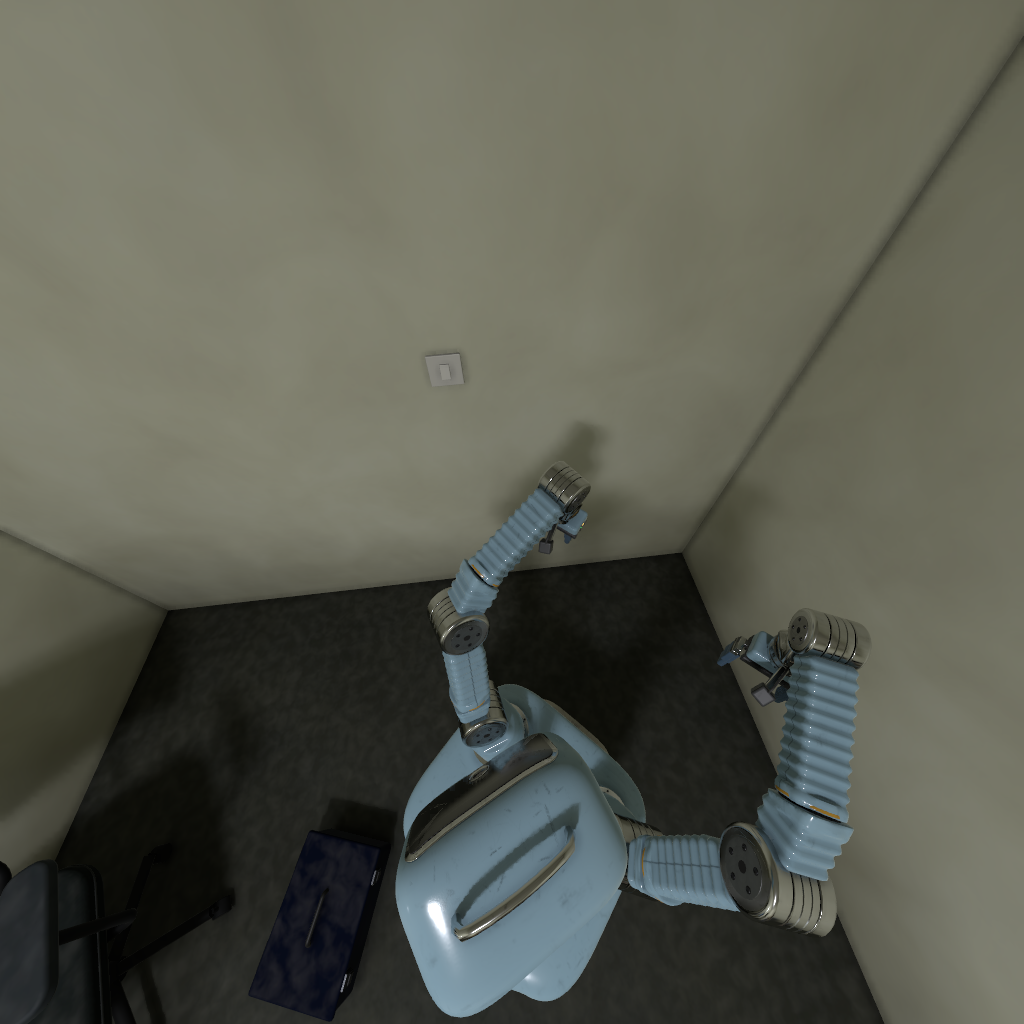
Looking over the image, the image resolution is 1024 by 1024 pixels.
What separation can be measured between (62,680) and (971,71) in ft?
9.376

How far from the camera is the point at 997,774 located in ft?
2.372

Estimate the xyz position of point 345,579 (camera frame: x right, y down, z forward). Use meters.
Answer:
(-0.786, 0.319, 1.766)

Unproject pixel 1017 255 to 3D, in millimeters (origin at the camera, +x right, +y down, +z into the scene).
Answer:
(841, -427, 622)

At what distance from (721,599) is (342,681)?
1661 millimetres

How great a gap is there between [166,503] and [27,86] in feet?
3.320

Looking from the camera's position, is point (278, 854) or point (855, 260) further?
point (278, 854)

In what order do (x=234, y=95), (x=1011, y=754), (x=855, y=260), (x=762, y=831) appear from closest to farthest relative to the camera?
1. (x=762, y=831)
2. (x=234, y=95)
3. (x=1011, y=754)
4. (x=855, y=260)

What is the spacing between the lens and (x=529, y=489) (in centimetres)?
137.1

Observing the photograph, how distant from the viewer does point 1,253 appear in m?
0.672

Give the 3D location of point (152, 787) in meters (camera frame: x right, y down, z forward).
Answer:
(-1.354, 1.037, 1.408)

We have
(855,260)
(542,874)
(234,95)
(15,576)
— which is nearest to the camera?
(542,874)

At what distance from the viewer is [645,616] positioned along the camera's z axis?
172.2 centimetres

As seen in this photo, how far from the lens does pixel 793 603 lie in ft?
3.922

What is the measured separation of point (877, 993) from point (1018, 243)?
1.844 meters

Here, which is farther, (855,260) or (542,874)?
(855,260)

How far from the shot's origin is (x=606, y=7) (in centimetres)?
52.6

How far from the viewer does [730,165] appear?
68.1cm

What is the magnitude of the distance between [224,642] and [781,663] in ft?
6.942

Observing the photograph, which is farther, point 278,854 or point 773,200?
point 278,854

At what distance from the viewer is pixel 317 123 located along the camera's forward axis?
1.922ft

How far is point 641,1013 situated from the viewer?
1.055 m

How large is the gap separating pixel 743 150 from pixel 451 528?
50.82 inches
